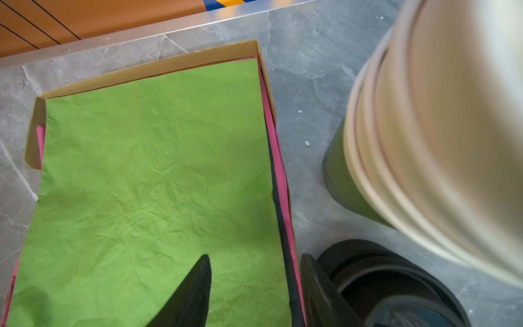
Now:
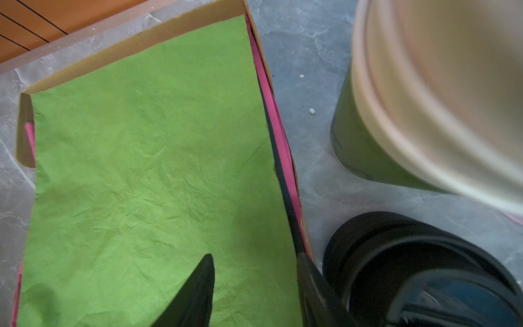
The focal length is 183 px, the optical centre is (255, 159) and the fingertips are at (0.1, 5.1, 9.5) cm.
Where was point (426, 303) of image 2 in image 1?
[393, 323]
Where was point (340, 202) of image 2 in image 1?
[326, 228]
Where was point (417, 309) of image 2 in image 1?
out of view
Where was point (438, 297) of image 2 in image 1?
[404, 320]
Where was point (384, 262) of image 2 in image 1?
[362, 286]
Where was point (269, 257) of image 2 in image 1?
[262, 275]
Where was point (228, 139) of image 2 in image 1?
[234, 164]
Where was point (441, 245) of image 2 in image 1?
[410, 275]
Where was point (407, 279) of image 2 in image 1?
[379, 302]
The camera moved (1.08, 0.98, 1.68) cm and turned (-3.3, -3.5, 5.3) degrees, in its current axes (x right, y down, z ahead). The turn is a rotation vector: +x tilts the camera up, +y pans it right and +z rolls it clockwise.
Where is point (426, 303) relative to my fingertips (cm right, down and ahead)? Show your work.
In image 1: (393, 323)
Lens distortion: small
Corrected for the turn = (393, 323) rotated by (3.3, 3.5, -5.3) degrees = (419, 299)
Shift in x = 419 - 426 = -7 px, too small to triangulate
Depth ~ 8.7 cm
Right of the camera ~ 8.1 cm
Down from the camera ~ 6.4 cm
Offset = (right, down, depth) - fingertips = (8.1, 6.4, 8.7) - (0.1, 5.1, 9.5) = (8.0, 1.3, -0.8) cm
Is that point where the fingertips would close? no
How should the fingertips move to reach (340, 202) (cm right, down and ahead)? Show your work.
In image 1: (326, 228)
Lens distortion: small
Corrected for the turn = (326, 228) rotated by (3.3, 3.5, -5.3) degrees = (343, 211)
Shift in y = 211 - 202 = 9 px, too small to triangulate
Depth ~ 14.8 cm
Right of the camera ~ 6.8 cm
Down from the camera ~ 3.2 cm
Offset = (right, down, depth) - fingertips = (6.8, 3.2, 14.8) - (0.1, 5.1, 9.5) = (6.7, -1.9, 5.3) cm
Is that point where the fingertips would close? no
